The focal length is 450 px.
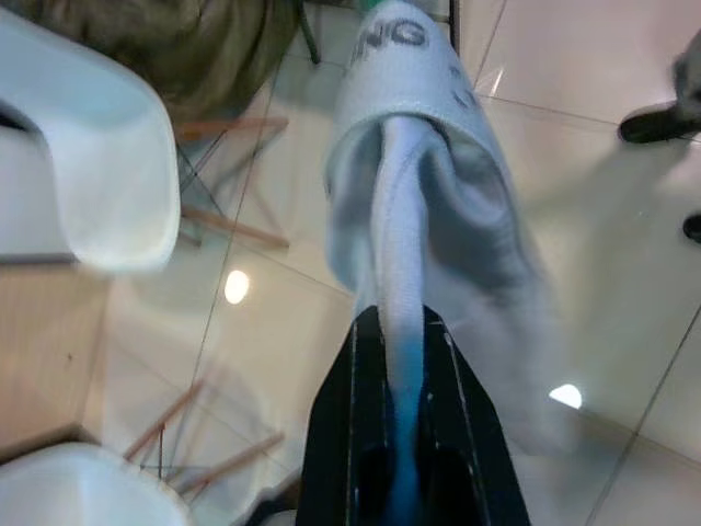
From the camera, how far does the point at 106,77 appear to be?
2.665 feet

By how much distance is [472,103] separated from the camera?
0.119 m

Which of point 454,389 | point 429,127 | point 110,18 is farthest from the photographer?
point 110,18

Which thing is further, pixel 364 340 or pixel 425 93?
pixel 425 93

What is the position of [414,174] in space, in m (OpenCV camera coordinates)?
(0.013, -0.019, 0.096)

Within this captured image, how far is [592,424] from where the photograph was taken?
0.925 m

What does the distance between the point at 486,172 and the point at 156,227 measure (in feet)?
2.928

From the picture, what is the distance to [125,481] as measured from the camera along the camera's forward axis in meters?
0.956

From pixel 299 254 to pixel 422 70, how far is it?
108.1 centimetres

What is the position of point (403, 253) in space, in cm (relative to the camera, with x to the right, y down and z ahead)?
(0.9, -0.2, 8.3)

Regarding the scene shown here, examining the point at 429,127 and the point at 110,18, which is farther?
the point at 110,18

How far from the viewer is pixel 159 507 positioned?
0.928 meters

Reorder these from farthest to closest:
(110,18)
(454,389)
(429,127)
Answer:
(110,18)
(429,127)
(454,389)

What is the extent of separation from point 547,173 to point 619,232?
190 mm

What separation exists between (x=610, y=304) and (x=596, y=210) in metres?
0.196

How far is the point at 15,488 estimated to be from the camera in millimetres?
897

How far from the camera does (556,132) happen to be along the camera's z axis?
3.098 feet

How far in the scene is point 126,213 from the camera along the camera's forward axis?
93.7cm

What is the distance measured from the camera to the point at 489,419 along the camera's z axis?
0.070 meters

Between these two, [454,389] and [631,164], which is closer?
[454,389]

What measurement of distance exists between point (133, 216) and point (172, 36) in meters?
0.389

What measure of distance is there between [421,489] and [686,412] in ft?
3.422

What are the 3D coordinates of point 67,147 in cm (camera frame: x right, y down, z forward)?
(-64.1, -25.9, 97.5)
